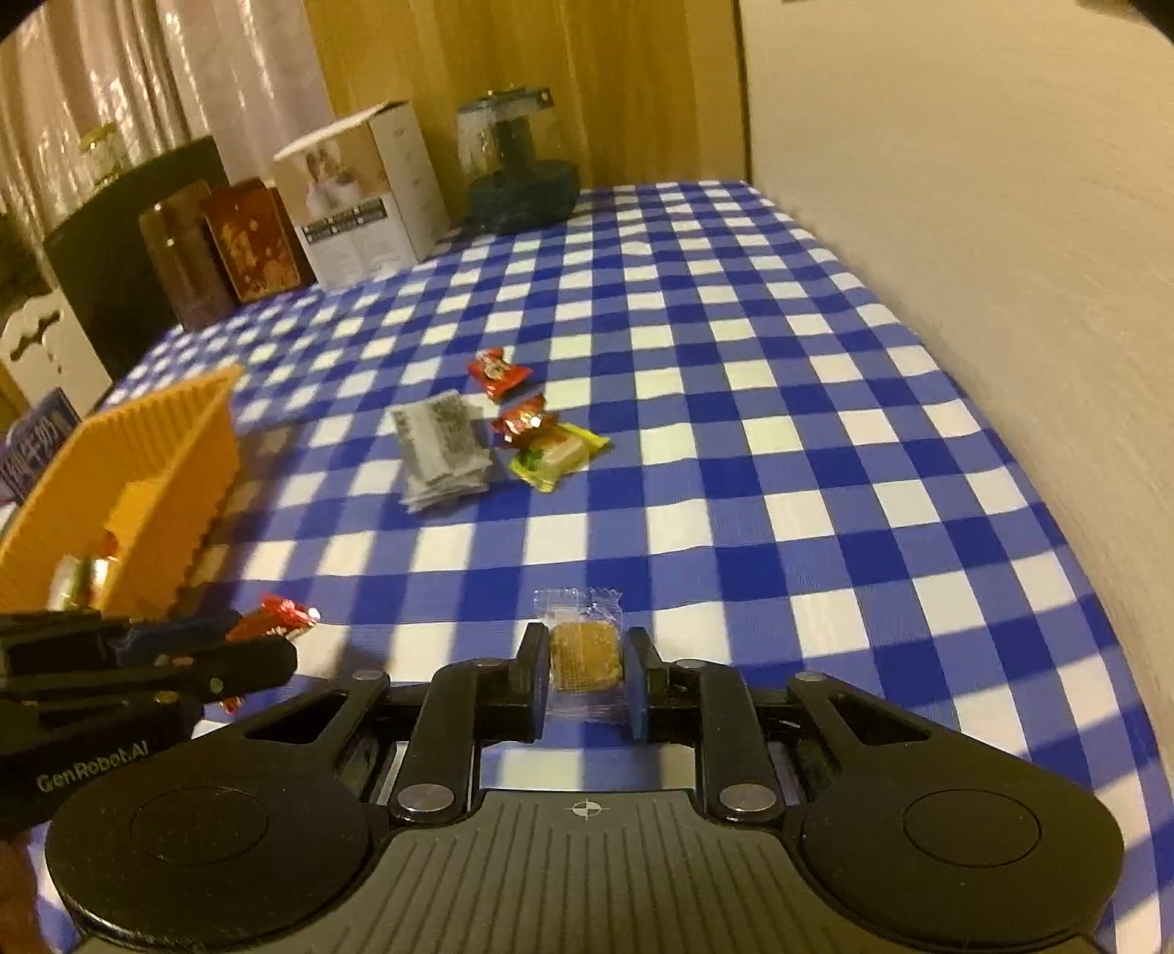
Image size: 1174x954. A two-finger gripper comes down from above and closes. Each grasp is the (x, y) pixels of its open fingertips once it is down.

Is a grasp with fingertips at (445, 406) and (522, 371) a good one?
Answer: No

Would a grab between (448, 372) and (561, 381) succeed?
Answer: Yes

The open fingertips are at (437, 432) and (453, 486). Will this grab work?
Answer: No

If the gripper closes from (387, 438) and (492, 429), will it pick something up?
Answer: Yes

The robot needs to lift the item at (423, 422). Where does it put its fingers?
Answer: [[393, 471], [495, 430]]

